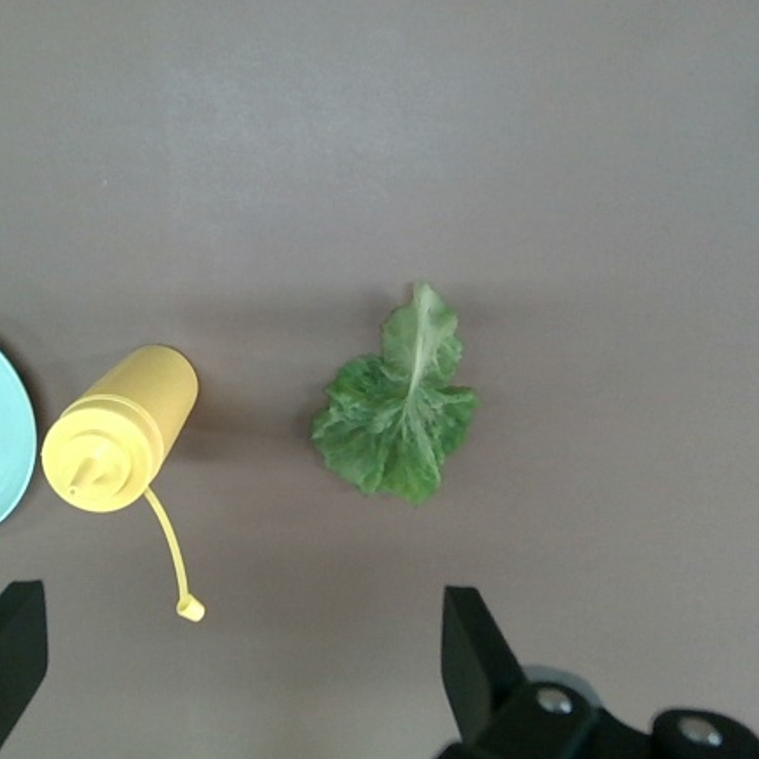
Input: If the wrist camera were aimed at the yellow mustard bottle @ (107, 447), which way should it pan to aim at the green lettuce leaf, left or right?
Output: right
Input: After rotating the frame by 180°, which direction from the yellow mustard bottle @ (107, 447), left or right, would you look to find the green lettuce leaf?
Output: left
